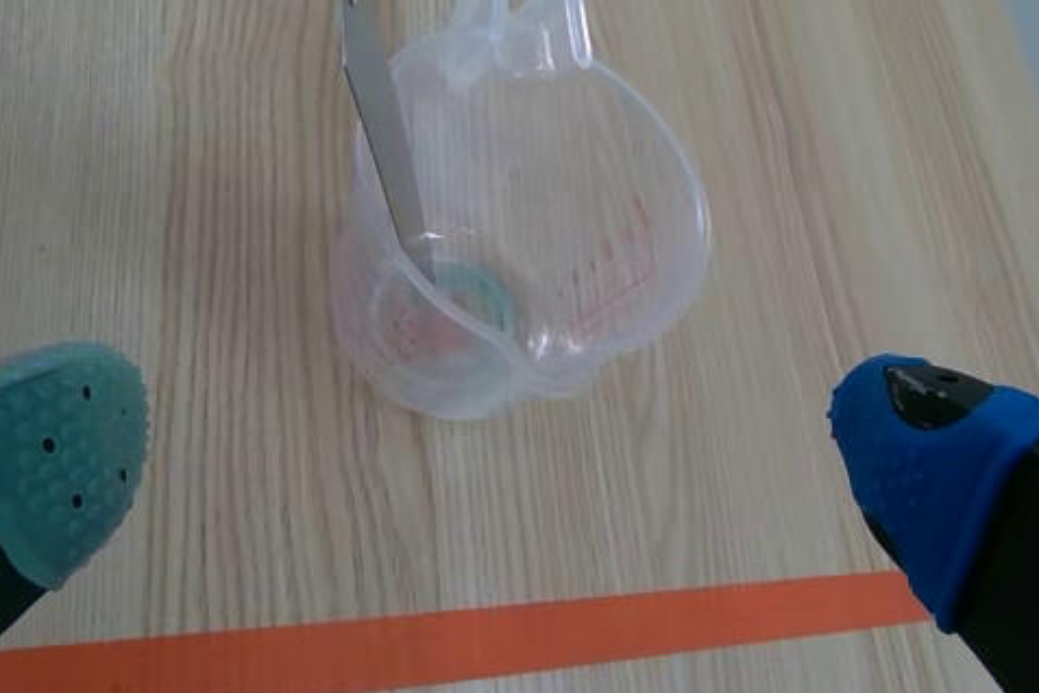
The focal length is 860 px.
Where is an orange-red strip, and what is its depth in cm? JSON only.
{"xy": [129, 681], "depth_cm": 21.1}
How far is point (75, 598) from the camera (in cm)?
21.2
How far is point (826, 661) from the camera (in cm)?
30.3
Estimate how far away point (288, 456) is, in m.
0.247
